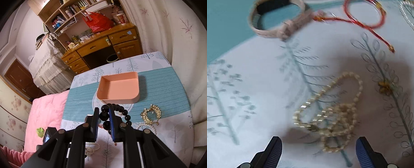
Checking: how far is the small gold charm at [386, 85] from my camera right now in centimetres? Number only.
14.6
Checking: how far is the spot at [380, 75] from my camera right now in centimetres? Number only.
14.8
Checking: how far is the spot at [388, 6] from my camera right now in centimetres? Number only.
17.3
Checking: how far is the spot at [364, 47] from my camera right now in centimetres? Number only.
15.4
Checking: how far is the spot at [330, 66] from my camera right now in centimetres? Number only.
14.8
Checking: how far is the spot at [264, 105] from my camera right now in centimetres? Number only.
13.8
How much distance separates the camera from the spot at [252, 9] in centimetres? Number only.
13.8
